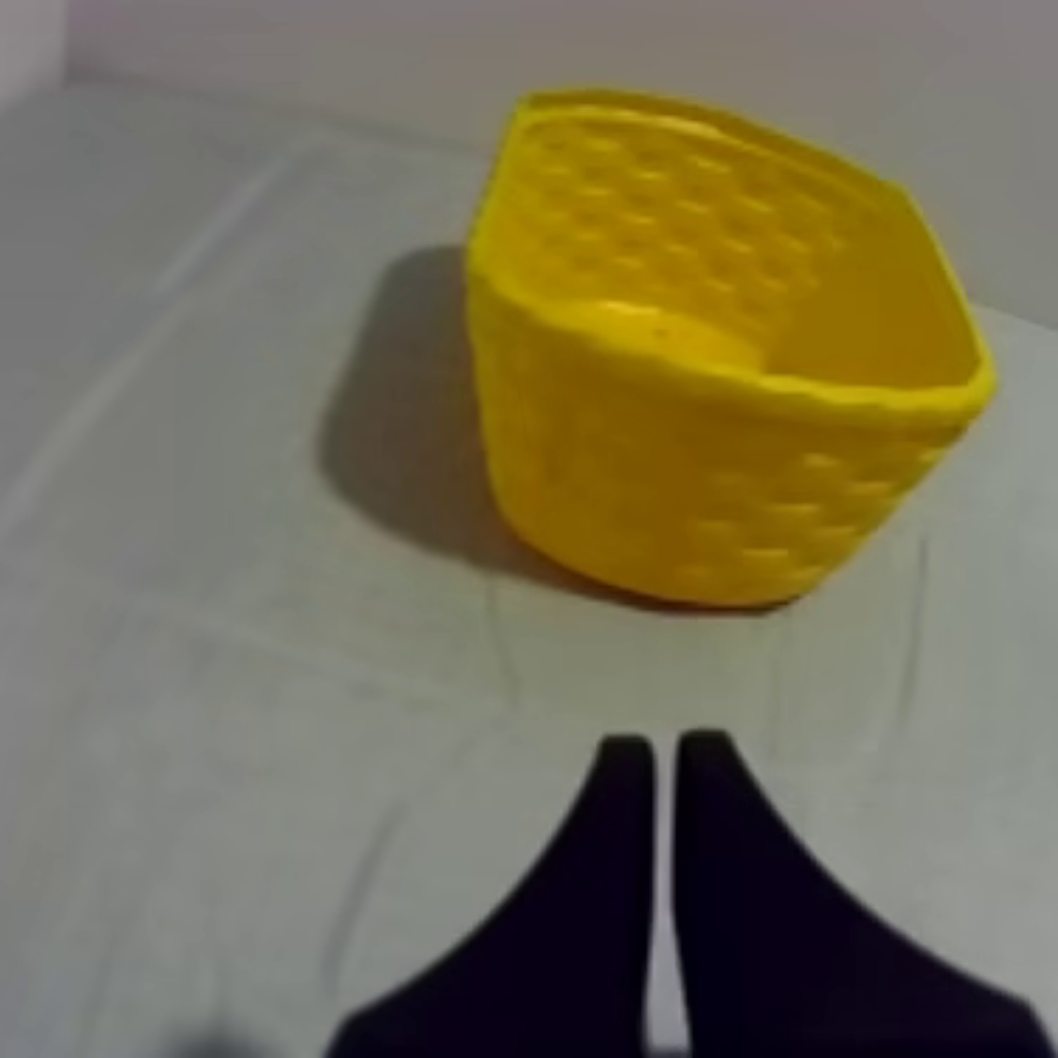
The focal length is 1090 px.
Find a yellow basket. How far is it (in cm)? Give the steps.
Location: (702, 443)
Endpoints: (470, 283), (948, 442)
Span in the image = sqrt((948 - 470)**2 + (442 - 283)**2) = 504 px
True span ~ 16.6 cm
Depth = focal length * true span / span in the image = 1090 * 16.6 / 504 = 35.9 cm
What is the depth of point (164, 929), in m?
0.26
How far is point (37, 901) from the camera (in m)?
0.25
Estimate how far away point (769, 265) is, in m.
0.53
